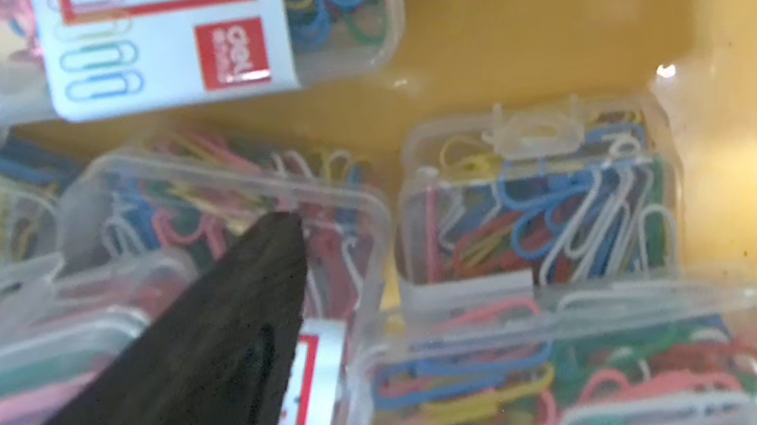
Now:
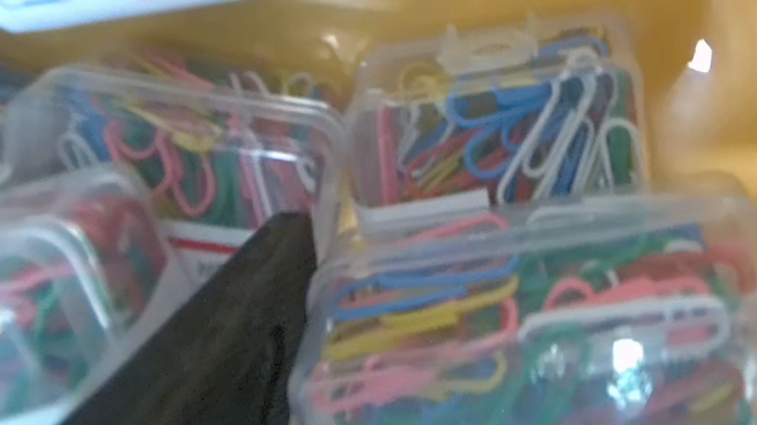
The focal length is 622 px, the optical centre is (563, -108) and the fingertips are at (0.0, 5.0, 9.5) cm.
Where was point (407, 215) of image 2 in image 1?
[450, 295]
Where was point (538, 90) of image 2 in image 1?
[583, 175]
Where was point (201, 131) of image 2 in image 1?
[250, 216]
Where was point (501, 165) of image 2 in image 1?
[545, 246]
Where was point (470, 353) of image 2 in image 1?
out of view
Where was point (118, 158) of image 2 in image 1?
[167, 244]
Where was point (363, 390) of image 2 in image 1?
out of view
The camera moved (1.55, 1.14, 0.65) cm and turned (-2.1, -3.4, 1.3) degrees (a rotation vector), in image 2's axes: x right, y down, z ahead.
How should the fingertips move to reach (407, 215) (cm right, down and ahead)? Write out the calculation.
Same point in image 1: (450, 295)
Lens distortion: small
Corrected for the turn = (450, 295) rotated by (2.1, 3.4, -1.3) degrees = (498, 262)
Parallax in x = 498 - 407 = 91 px
Pixels from centre = 498 - 563 = -65 px
Depth = (focal length × move right - pixels from centre × move ahead) / parallax = (622 × 1.55 - (-65) × 0.65) / 91 = (964.1 - (-42.25)) / 91 = 1006.35 / 91 = 11.1 cm
Right of the camera ≈ -2.8 cm
Down from the camera ≈ 5.4 cm
Offset = (right, down, depth) - fingertips = (-2.8, 5.4, 11.1) - (0.0, 5.0, 9.5) = (-2.8, 0.4, 1.6) cm
Is that point where the fingertips would close? maybe
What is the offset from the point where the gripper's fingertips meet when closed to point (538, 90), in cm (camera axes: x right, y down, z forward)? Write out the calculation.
Same point in image 1: (583, 175)
Lens distortion: small
Corrected for the turn = (583, 175) rotated by (2.1, 3.4, -1.3) degrees = (626, 148)
Parallax in x = 626 - 538 = 88 px
Pixels from centre = 626 - 563 = 63 px
Depth = (focal length × move right - pixels from centre × move ahead) / parallax = (622 × 1.55 - 63 × 0.65) / 88 = (964.1 - 40.95) / 88 = 923.15 / 88 = 10.5 cm
Right of the camera ≈ -0.4 cm
Down from the camera ≈ 3.1 cm
Offset = (right, down, depth) - fingertips = (-0.4, 3.1, 10.5) - (0.0, 5.0, 9.5) = (-0.4, -1.9, 1.0) cm
Is that point where the fingertips would close? no
